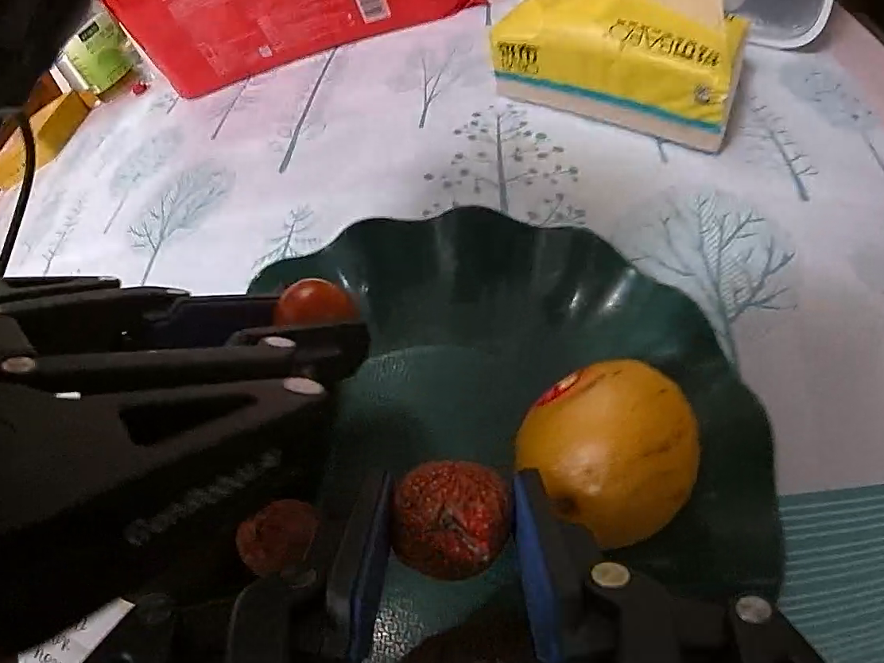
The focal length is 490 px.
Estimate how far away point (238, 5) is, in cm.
27.7
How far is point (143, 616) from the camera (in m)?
0.062
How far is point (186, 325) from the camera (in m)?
0.125
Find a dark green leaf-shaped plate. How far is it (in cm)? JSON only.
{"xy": [482, 306], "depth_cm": 18.6}
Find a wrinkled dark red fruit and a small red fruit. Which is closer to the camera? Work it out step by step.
Wrinkled dark red fruit: pixel (451, 513), depth ≈ 10.4 cm
Small red fruit: pixel (310, 302), depth ≈ 15.2 cm
Comparison: 10.4 < 15.2
Closer: wrinkled dark red fruit
